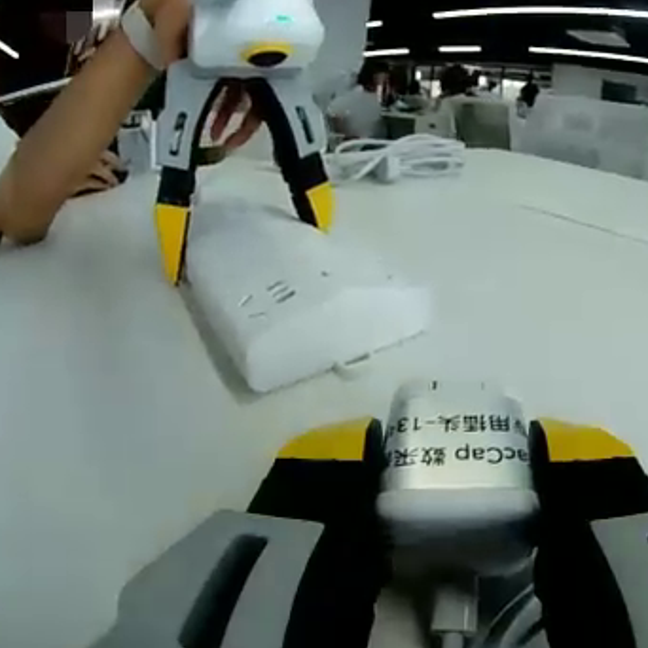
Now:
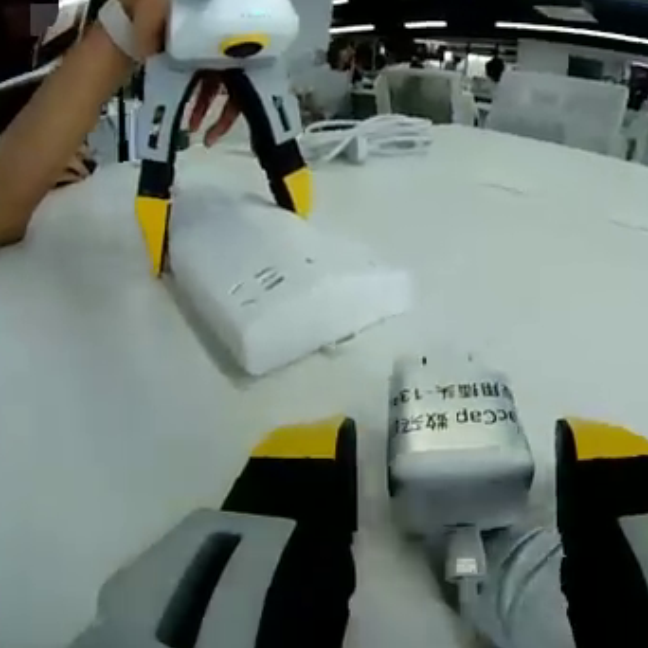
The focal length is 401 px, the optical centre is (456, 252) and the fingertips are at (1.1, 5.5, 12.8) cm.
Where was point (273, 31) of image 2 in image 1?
[298, 40]
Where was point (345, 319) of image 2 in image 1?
[359, 337]
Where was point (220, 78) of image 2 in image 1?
[243, 87]
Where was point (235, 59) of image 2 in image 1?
[259, 68]
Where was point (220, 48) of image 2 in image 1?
[243, 56]
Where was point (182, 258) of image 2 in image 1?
[197, 267]
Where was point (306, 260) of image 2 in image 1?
[321, 273]
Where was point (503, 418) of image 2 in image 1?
[511, 457]
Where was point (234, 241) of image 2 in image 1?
[247, 251]
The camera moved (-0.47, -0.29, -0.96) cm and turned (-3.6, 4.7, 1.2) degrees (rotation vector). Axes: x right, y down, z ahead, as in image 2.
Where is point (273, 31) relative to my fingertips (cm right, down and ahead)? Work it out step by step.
Same point in image 1: (298, 40)
Lens distortion: too large to triangulate
Estimated depth ≈ 17.5 cm
Right of the camera ≈ -9.8 cm
Down from the camera ≈ -11.9 cm
Offset = (right, down, depth) - fingertips = (-9.8, -11.9, 17.5) - (1.1, 5.5, 12.8) = (-10.9, -17.4, 4.7) cm
Would closing now pinch that exact spot? no
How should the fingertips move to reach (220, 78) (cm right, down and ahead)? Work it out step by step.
Same point in image 1: (243, 87)
Lens distortion: too large to triangulate
Estimated depth ≈ 22.3 cm
Right of the camera ≈ -16.3 cm
Down from the camera ≈ -12.0 cm
Offset = (right, down, depth) - fingertips = (-16.3, -12.0, 22.3) - (1.1, 5.5, 12.8) = (-17.4, -17.5, 9.5) cm
Would closing now pinch that exact spot? no
